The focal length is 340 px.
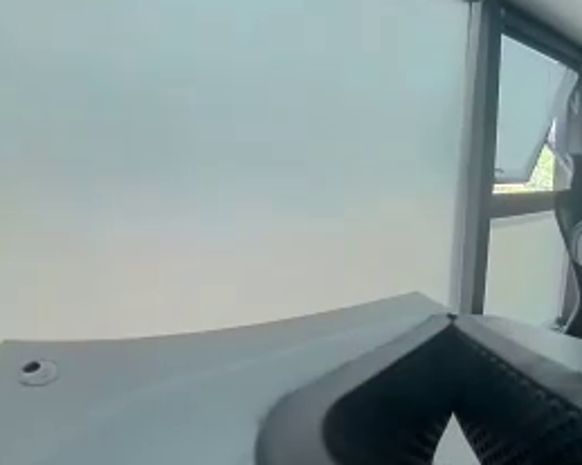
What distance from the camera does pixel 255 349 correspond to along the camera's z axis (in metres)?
0.583

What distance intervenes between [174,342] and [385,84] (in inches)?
33.26

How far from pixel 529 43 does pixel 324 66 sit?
93.8 cm

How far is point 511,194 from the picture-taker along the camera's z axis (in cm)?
125.5

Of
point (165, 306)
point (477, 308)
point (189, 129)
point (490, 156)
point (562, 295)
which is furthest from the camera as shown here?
point (562, 295)

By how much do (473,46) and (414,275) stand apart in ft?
2.880

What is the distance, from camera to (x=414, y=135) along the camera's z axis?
1018mm

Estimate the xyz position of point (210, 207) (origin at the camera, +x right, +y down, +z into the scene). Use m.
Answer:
(-0.197, -0.057, 0.892)

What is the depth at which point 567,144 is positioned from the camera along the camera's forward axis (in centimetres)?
138.4

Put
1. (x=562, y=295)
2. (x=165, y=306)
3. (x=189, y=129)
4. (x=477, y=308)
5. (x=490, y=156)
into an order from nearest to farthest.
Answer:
1. (x=189, y=129)
2. (x=165, y=306)
3. (x=490, y=156)
4. (x=477, y=308)
5. (x=562, y=295)

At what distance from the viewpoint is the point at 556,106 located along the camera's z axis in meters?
1.342

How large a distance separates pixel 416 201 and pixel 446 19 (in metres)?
0.665

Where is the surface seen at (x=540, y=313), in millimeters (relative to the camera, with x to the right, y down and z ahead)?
(1329, 539, 1574)

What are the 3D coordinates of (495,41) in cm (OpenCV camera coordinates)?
(68.5, -68.9, 92.8)

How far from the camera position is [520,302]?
147.0 centimetres

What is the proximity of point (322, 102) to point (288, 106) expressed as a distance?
95 millimetres

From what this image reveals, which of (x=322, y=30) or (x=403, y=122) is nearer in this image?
(x=322, y=30)

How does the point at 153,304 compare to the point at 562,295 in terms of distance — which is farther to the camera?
the point at 562,295

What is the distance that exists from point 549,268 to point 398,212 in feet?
3.883

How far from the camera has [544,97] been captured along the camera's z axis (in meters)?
1.300

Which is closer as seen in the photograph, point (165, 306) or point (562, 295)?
point (165, 306)

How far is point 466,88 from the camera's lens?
103.3 cm

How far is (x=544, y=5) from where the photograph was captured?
81.1 centimetres
